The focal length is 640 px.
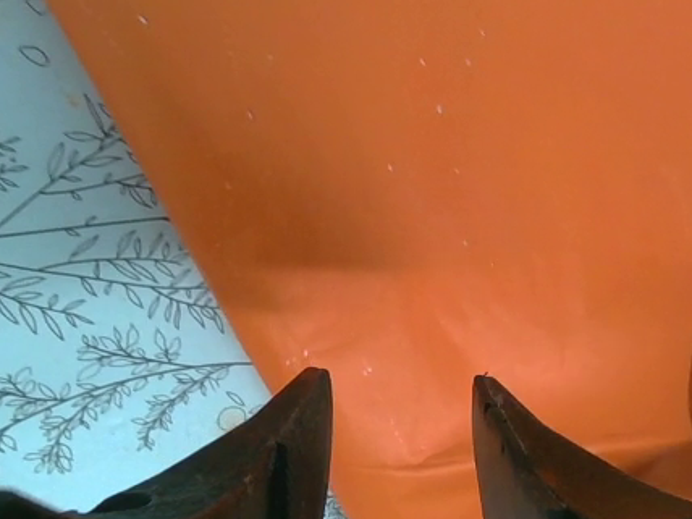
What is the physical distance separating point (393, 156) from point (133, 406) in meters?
0.11

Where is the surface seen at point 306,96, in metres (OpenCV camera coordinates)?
(-0.011, -0.046, 0.185)

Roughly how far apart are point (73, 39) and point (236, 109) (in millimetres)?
42

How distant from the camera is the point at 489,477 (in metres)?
0.11

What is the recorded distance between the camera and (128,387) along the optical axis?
18.1 centimetres

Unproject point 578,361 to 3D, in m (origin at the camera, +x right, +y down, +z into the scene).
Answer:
(0.094, 0.041, 0.247)

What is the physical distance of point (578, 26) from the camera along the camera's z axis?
0.21 metres

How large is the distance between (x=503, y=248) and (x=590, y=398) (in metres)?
0.08

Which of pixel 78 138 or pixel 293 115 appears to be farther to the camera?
pixel 293 115

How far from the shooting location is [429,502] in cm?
23.0

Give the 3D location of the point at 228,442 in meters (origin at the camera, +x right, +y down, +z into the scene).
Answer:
(-0.018, 0.029, 0.100)

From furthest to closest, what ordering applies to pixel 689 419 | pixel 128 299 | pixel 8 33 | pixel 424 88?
1. pixel 689 419
2. pixel 424 88
3. pixel 128 299
4. pixel 8 33

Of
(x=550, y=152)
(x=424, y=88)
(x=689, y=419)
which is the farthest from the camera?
(x=689, y=419)

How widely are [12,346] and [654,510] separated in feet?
0.51

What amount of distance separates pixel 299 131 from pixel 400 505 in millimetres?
137

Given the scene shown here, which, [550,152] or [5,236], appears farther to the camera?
[550,152]

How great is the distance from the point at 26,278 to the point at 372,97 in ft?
0.35

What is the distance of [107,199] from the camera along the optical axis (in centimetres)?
17.0

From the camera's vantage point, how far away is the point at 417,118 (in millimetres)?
200

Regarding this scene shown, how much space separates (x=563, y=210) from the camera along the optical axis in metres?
0.23

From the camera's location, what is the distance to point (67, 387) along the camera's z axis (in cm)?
17.4

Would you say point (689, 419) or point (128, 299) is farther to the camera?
point (689, 419)

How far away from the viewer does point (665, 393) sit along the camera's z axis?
272mm
